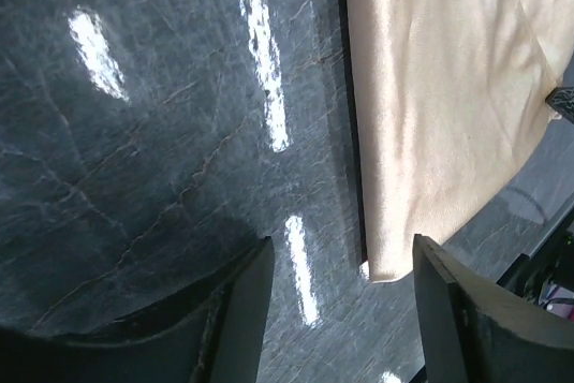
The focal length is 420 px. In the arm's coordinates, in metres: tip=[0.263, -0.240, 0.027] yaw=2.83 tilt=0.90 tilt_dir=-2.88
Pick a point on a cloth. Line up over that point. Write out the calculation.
Cloth: at (465, 21)
Spot straight below the gripper: (300, 226)
Gap right in the picture ~ 0.101 m
Gap up in the picture ~ 0.069 m
Picture right, in the arm's axes = (cos(yaw), sin(yaw)) = (cos(2.83), sin(2.83)) = (-0.952, 0.307)
Picture up, in the arm's axes = (-sin(yaw), cos(yaw)) = (-0.307, -0.952)
Move = gap right * picture right + gap up * picture up = 0.101 * (-0.952, 0.307) + 0.069 * (-0.307, -0.952) = (-0.117, -0.035) m
New position = tip + move = (0.263, -0.240) + (-0.117, -0.035) = (0.146, -0.275) m
Length of the move = sqrt((-0.117)**2 + (-0.035)**2) = 0.122 m
Lined up before moving (within 0.02 m)? 0.122 >= 0.02, so no
